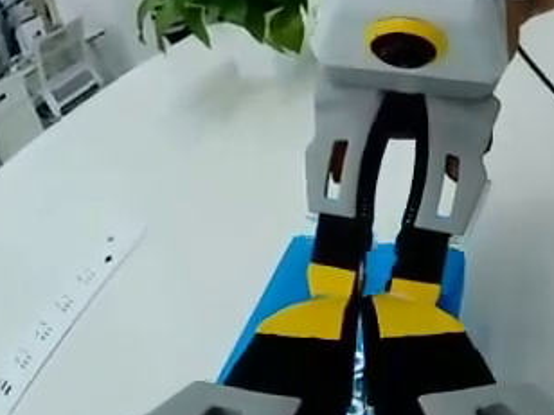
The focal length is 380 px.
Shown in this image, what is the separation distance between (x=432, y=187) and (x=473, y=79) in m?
0.048

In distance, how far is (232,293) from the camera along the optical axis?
1.059ft

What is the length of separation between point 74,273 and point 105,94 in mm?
683

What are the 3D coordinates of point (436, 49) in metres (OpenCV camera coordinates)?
(0.050, -0.050, 0.106)

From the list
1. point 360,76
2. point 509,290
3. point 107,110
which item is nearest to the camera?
point 360,76

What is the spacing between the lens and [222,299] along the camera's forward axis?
320mm

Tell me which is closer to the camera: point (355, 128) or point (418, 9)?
point (418, 9)

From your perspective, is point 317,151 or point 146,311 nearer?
point 317,151

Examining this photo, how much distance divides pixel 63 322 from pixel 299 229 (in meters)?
0.267

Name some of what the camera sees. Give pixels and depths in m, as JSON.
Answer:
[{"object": "container", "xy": [292, 273], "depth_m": 0.266}]

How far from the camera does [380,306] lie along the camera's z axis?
4.19 inches

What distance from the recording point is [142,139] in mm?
619

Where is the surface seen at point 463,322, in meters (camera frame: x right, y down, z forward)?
(0.124, 0.087, 0.237)

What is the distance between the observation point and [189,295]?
33.3cm

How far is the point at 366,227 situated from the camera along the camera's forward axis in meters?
0.163

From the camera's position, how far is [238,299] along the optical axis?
317 mm

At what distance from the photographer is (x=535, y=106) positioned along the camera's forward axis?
386mm

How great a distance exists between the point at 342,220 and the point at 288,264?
0.112 m
